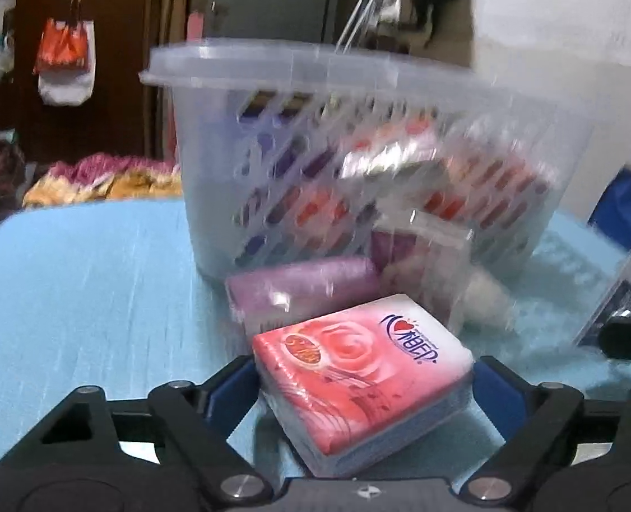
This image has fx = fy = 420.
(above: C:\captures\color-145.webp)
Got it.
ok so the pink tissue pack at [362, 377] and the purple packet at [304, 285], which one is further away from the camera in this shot the purple packet
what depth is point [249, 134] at 19.1 centimeters
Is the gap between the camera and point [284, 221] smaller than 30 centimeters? yes
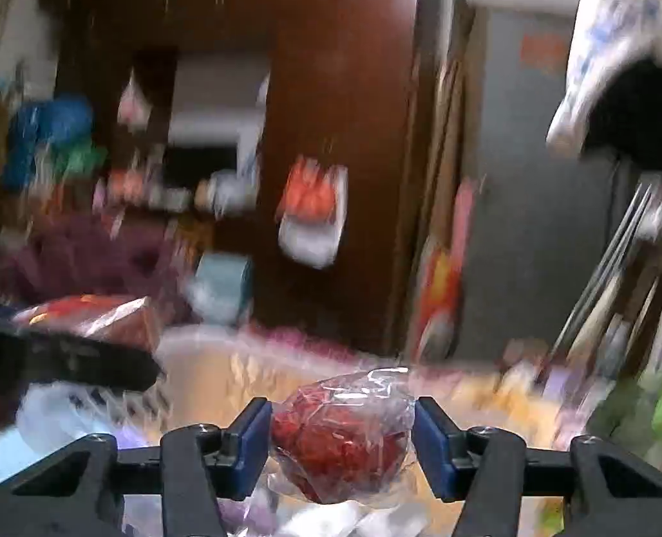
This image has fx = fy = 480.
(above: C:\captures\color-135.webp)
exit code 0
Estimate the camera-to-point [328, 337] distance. 253.3 centimeters
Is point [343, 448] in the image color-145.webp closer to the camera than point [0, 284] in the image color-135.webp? yes
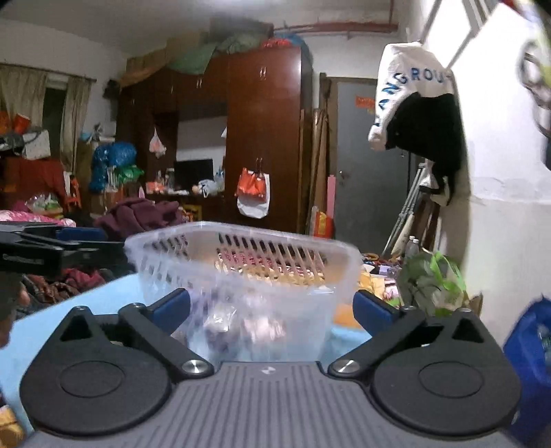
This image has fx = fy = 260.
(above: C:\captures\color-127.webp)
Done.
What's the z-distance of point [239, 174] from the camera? 255.6 centimeters
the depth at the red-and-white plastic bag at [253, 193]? 244.9 centimeters
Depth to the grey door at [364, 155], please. 242.2 centimeters
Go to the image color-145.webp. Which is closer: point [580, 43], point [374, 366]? point [374, 366]
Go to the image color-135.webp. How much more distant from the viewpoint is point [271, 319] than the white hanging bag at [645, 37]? 179.3 centimeters
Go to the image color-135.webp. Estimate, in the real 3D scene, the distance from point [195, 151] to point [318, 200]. 111.6 centimeters
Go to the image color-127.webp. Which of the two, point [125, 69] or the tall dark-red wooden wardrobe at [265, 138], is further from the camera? point [125, 69]
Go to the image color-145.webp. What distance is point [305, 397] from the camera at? 12.3 centimeters
